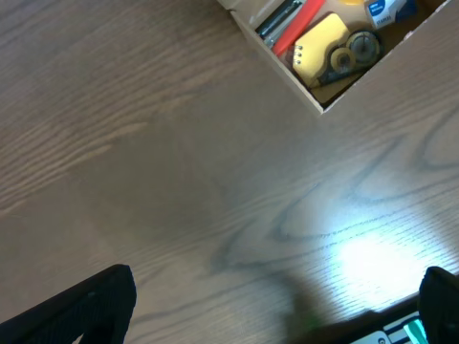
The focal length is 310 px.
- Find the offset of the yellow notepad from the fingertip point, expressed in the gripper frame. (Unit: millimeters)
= right: 64, then up: 57, then forward: 337
